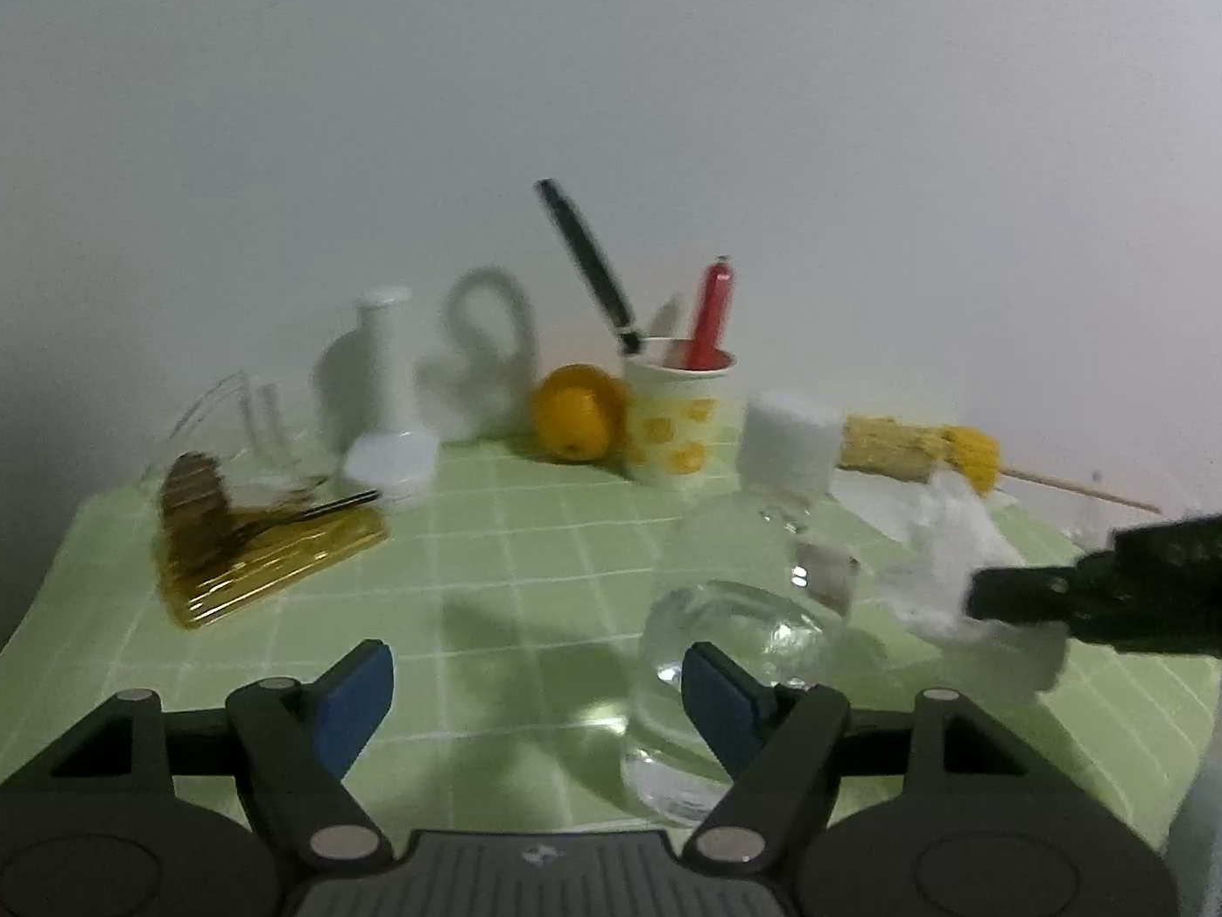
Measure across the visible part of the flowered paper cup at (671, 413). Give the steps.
Actual span ≈ 5.8 cm
Edges: (628, 407), (723, 422)
Apparent span = √((723 - 628)² + (422 - 407)²) = 96 px
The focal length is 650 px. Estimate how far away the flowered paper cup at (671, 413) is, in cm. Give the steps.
Depth = focal length · actual span / apparent span = 650 · 5.8 / 96 = 39.3 cm
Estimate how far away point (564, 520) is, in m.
0.364
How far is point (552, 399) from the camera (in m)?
0.403
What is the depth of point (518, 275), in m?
0.406
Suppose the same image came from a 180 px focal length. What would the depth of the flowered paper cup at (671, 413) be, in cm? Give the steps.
Depth = focal length · actual span / apparent span = 180 · 5.8 / 96 = 10.9 cm
